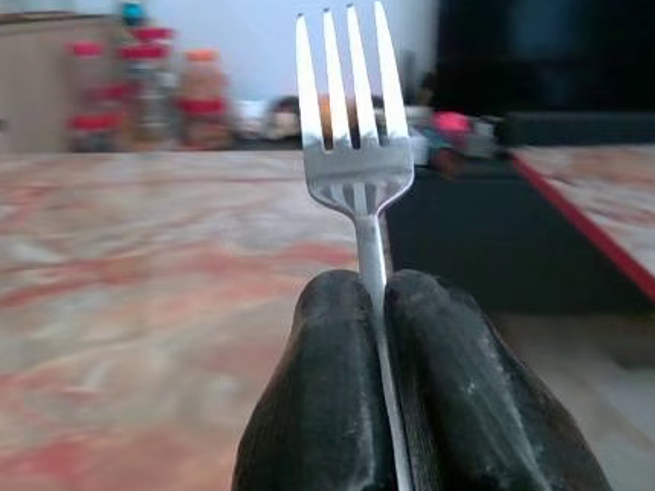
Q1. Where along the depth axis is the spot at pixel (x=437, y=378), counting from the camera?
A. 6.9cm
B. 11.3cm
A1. A

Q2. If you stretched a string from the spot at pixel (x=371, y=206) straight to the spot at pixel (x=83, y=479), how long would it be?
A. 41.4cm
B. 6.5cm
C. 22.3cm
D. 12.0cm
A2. C

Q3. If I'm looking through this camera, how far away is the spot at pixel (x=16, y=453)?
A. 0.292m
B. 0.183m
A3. A

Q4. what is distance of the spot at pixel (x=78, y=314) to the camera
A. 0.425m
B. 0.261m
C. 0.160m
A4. A

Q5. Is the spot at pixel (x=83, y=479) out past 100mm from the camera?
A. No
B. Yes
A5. B

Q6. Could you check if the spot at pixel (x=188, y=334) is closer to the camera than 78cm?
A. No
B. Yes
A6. B

